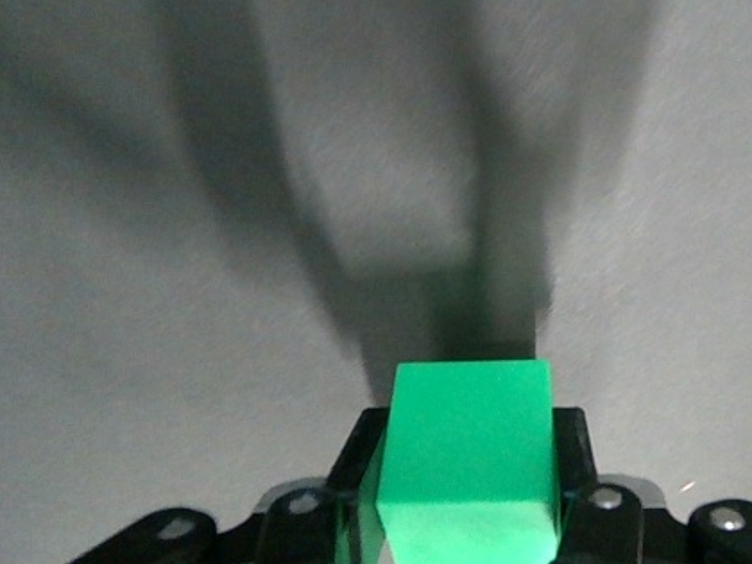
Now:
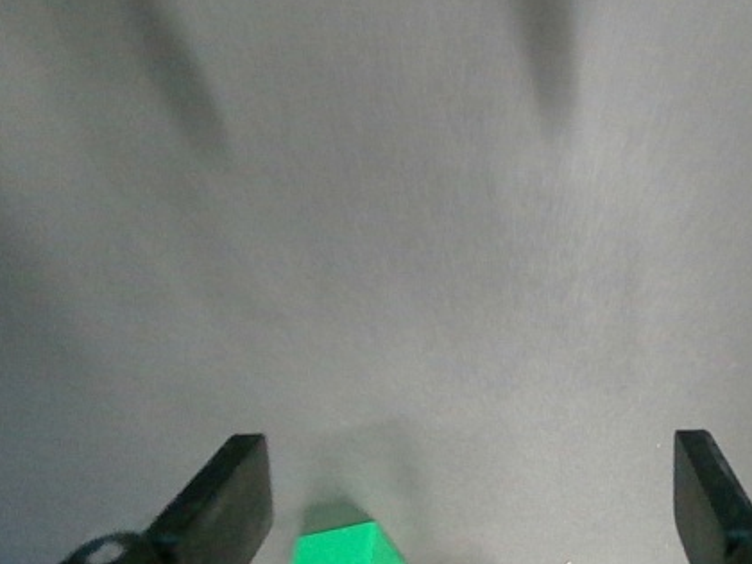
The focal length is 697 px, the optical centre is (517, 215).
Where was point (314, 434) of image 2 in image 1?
[380, 214]
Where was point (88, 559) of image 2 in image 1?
on the gripper
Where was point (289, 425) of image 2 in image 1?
[341, 191]
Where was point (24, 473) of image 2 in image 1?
out of view
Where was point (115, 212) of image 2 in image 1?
out of view
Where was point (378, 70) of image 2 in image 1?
out of view
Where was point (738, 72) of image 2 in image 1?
out of view
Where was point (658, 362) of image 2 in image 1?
out of view
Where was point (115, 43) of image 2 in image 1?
out of view
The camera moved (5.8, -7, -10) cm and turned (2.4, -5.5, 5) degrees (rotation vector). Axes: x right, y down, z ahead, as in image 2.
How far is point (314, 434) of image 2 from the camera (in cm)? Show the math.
Match in image 1: (380, 214)
Lens distortion: small
Without the rotation = (380, 214) rotated by (-2.4, 5.5, -5) degrees = (450, 252)
Parallax in y = 252 − 434 = -182 px
Pixels from centre = 252 − 215 = 37 px
Depth = (focal length × move down − pixels from centre × move ahead) / parallax = (697 × (-7) − 37 × (-10)) / (-182) = (-4879 − (-370)) / (-182) = -4509 / (-182) = 24.8 cm
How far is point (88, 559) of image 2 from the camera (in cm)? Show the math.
Match in image 1: it moves with the camera, so can't triangulate
Depth by eye ≈ 10.3 cm
